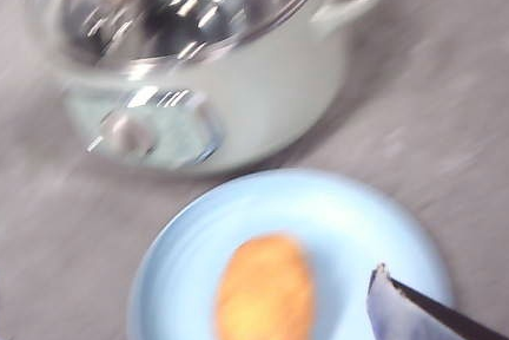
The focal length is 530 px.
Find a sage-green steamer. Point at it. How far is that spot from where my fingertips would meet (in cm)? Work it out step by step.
Where the fingertips would meet: pixel (184, 284), depth ≈ 13.4 cm
Sage-green steamer: pixel (270, 100), depth ≈ 37.6 cm
Ahead = object depth - fingertip depth = 37.6 - 13.4 = 24.2 cm
Right of the fingertips ≈ 6.1 cm
Down from the fingertips ≈ -8.3 cm
Total distance = √(ahead² + right² + down²) = √(24.2² + 6.1² + (-8.3)²) = 26.3 cm
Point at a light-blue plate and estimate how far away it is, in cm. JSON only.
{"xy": [187, 267], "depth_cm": 39.8}
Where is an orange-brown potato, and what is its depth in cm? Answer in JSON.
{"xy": [266, 305], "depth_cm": 30.9}
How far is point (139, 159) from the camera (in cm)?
40.8
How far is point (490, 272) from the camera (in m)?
0.345
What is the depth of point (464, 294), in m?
0.341
